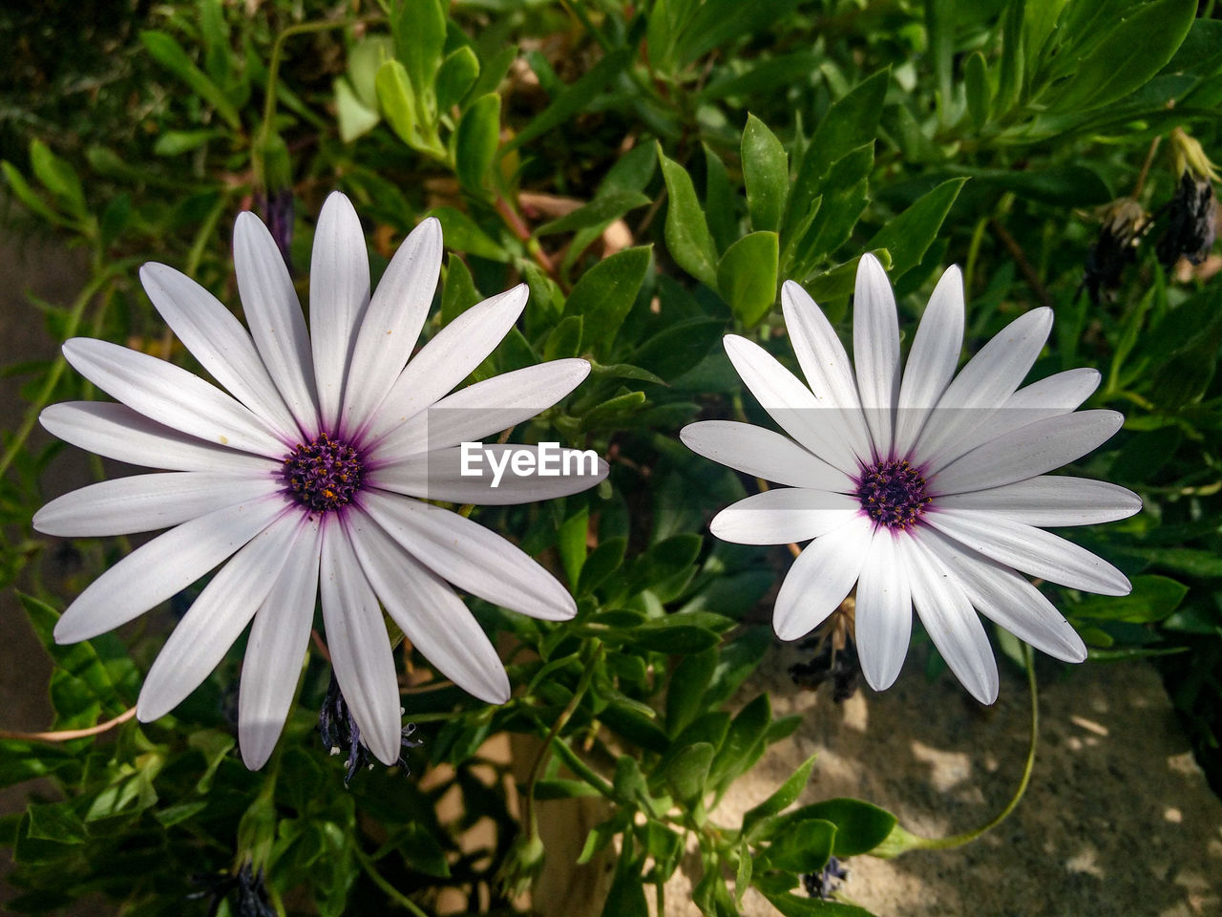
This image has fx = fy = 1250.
camera to the green stem at column 963, row 839 longer than camera to the white daisy flower at column 308, row 477?

Yes.

For this image, determine the depth of the green leaf at column 838, row 138.

18.8 cm.

What's the camera's distance to the pointed green leaf at column 687, row 225?

18.7 cm.

What's the as-the-crow-flies distance from the pointed green leaf at column 687, row 225 to the green stem at column 963, row 839?

10.4 cm.

Please report the distance between the lens and the white flower petal at column 279, row 650.

15.0 cm.

